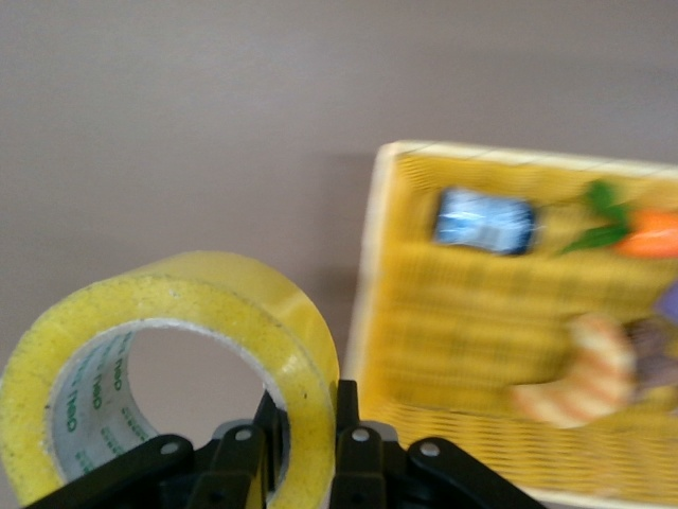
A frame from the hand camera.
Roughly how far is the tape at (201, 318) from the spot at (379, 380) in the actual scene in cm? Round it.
around 30 centimeters
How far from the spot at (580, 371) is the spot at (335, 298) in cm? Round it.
around 24 centimeters
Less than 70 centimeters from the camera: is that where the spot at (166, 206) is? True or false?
true
